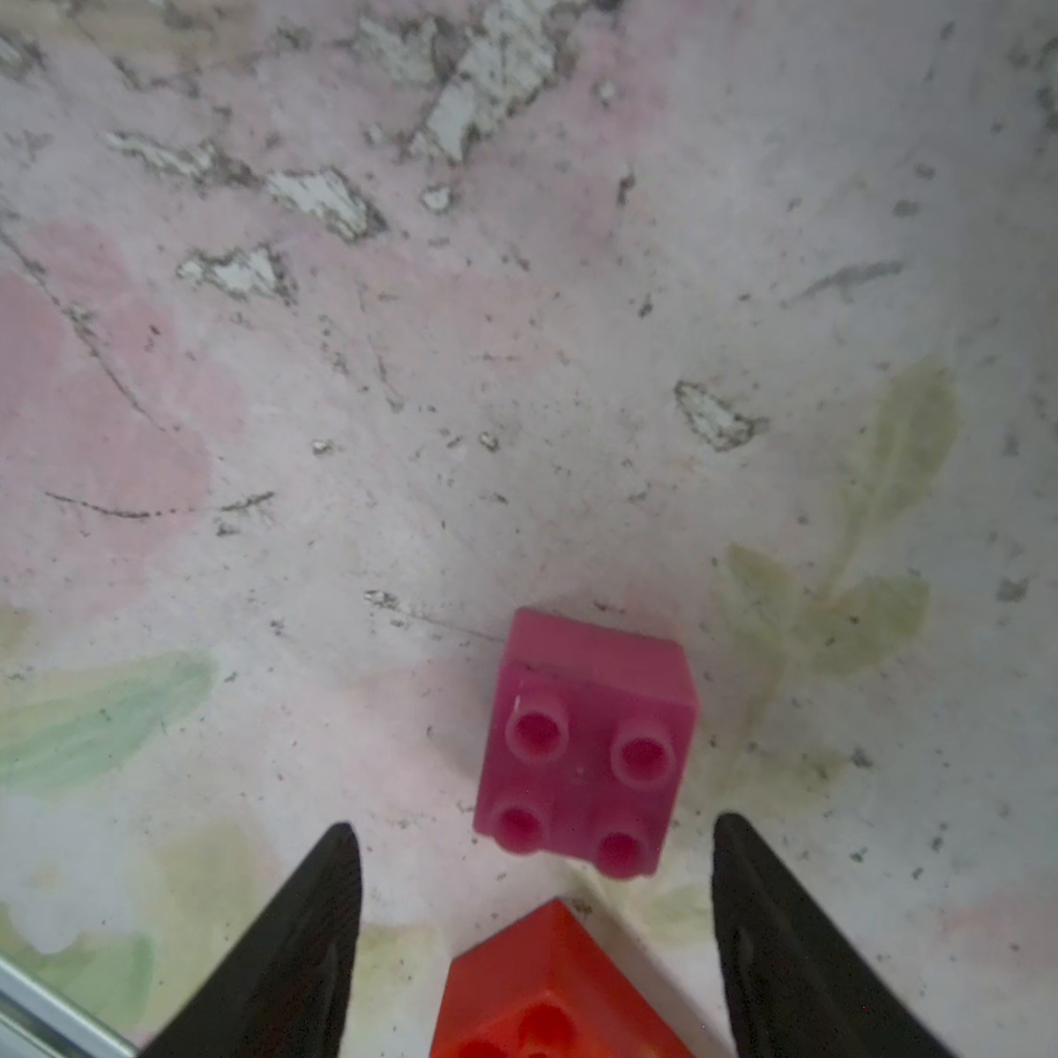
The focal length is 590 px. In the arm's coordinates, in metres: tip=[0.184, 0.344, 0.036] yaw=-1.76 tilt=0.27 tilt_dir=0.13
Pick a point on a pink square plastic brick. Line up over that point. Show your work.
Pink square plastic brick: pixel (585, 743)
Spot straight below the gripper: (533, 856)
Gap right in the picture ≈ 0.008 m
Gap up in the picture ≈ 0.018 m
Picture right, in the arm's axes = (cos(yaw), sin(yaw)) = (cos(-1.76), sin(-1.76)) = (-0.188, -0.982)
Picture up, in the arm's axes = (-sin(yaw), cos(yaw)) = (0.982, -0.188)
Move = gap right * picture right + gap up * picture up = 0.008 * (-0.188, -0.982) + 0.018 * (0.982, -0.188) = (0.016, -0.011) m
New position = tip + move = (0.184, 0.344) + (0.016, -0.011) = (0.200, 0.333) m
Distance to move = sqrt(0.016^2 + (-0.011)^2) = 0.019 m
Lined up already (within 0.02 m)? 0.019 < 0.02, so yes
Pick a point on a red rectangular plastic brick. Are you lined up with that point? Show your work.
Red rectangular plastic brick: pixel (542, 998)
Spot straight below the gripper: (533, 856)
Gap right in the picture ≈ 0.001 m
Gap up in the picture ≈ -0.034 m
Picture right, in the arm's axes = (cos(yaw), sin(yaw)) = (cos(-1.76), sin(-1.76)) = (-0.188, -0.982)
Picture up, in the arm's axes = (-sin(yaw), cos(yaw)) = (0.982, -0.188)
Move = gap right * picture right + gap up * picture up = 0.001 * (-0.188, -0.982) + (-0.034) * (0.982, -0.188) = (-0.034, 0.005) m
New position = tip + move = (0.184, 0.344) + (-0.034, 0.005) = (0.150, 0.349) m
Distance to move = sqrt((-0.034)^2 + 0.005^2) = 0.034 m
Lined up (within 0.02 m)? 0.034 >= 0.02, so no
